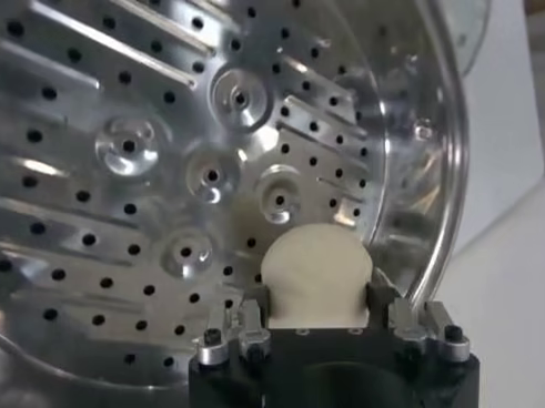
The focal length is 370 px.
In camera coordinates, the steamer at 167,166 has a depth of 224 mm.
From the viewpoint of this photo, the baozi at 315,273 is 227 mm away.
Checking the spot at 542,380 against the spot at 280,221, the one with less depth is the spot at 280,221.
